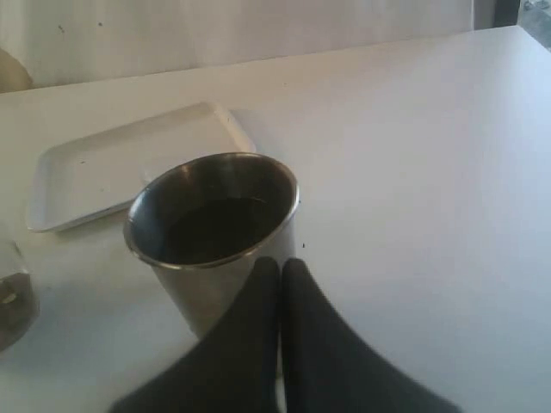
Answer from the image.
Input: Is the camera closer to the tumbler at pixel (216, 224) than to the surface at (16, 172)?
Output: yes
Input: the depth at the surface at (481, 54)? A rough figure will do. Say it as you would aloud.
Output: sixty centimetres
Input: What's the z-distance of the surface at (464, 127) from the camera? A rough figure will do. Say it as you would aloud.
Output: forty-six centimetres
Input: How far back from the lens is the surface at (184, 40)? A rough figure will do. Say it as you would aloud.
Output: seventy-three centimetres
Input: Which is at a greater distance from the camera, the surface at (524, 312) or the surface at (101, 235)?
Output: the surface at (101, 235)
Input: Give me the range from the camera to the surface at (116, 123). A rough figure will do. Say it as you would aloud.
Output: sixty-one centimetres
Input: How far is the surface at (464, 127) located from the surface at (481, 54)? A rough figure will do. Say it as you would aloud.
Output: twenty centimetres
